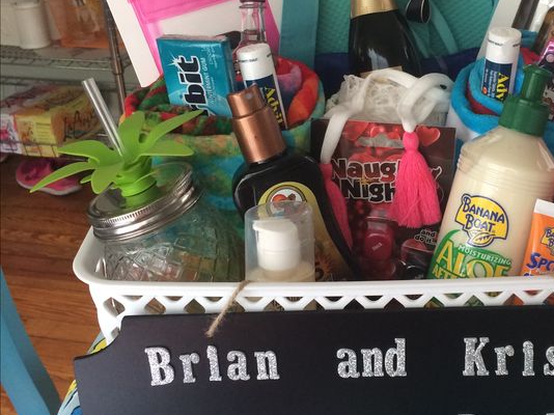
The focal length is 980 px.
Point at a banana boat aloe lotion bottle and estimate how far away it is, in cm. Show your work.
Position in the image: (499, 189)
Opposite edges: (464, 276), (545, 71)
Size in pixels = sqrt((545 - 464)**2 + (276 - 71)**2) = 220 px
Real size ~ 15.8 cm
Depth = focal length * real size / size in pixels = 980 * 15.8 / 220 = 70.4 cm
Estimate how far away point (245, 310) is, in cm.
65.7
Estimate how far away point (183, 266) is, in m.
0.718
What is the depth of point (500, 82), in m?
0.759
